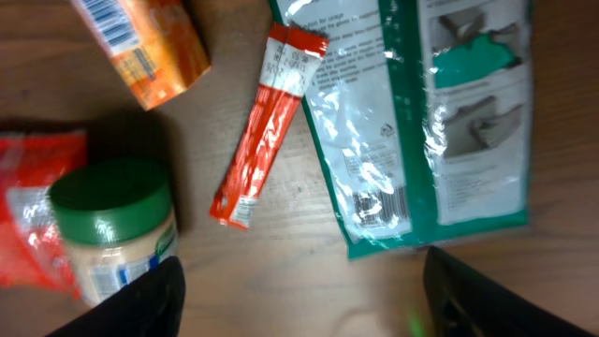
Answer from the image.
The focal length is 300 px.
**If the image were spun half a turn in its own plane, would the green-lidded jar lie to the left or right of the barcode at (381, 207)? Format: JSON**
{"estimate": "right"}

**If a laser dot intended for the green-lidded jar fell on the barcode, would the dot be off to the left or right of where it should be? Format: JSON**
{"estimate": "right"}

